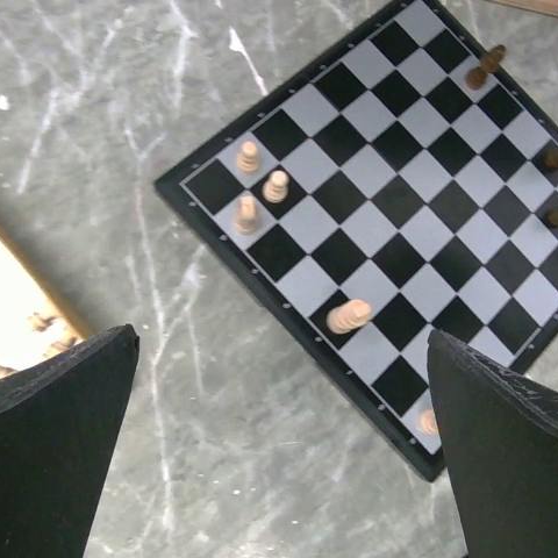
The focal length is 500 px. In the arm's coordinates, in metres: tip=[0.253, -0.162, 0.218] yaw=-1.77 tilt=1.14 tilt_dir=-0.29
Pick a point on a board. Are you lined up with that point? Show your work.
Board: pixel (406, 229)
Going straight down, the gripper lands at: (233, 378)
Gap right in the image ≈ 0.121 m
Gap up in the image ≈ 0.110 m
Image right, in the arm's axes = (cos(yaw), sin(yaw)) = (cos(-1.77), sin(-1.77)) = (-0.198, -0.980)
Image up, in the arm's axes = (-sin(yaw), cos(yaw)) = (0.980, -0.198)
Move = gap right × image right + gap up × image up = 0.121 × (-0.198, -0.980) + 0.110 × (0.980, -0.198) = (0.084, -0.140) m
New position = tip + move = (0.253, -0.162) + (0.084, -0.140) = (0.337, -0.302) m
Length of the move = √(0.084² + (-0.140)²) = 0.163 m
Lined up (within 0.02 m)? 0.163 ≥ 0.02, so no
